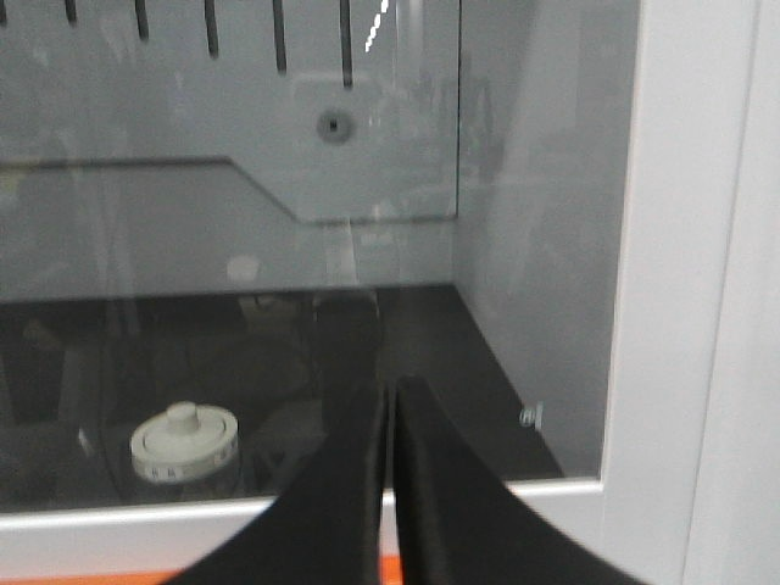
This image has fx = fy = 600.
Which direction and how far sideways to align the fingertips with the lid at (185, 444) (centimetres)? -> 15.2 to the left
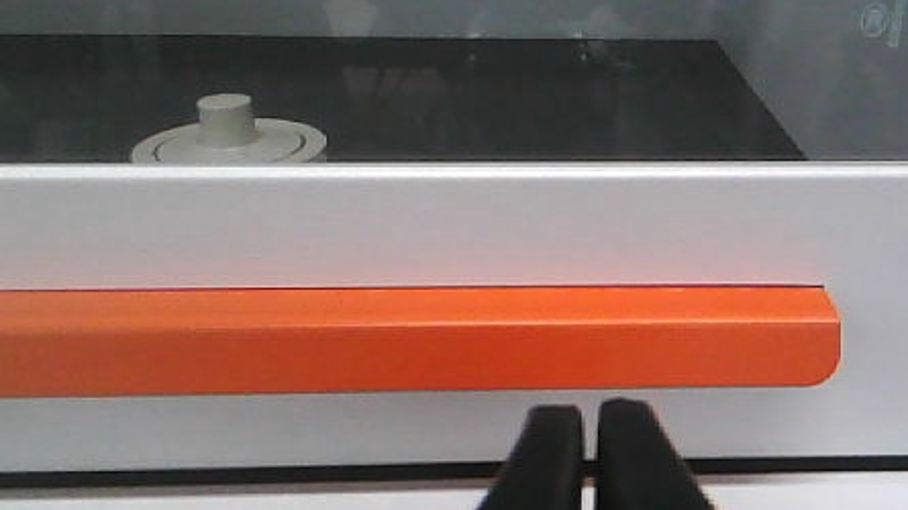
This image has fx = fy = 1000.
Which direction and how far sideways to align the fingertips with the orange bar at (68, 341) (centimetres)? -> 14.9 to the left
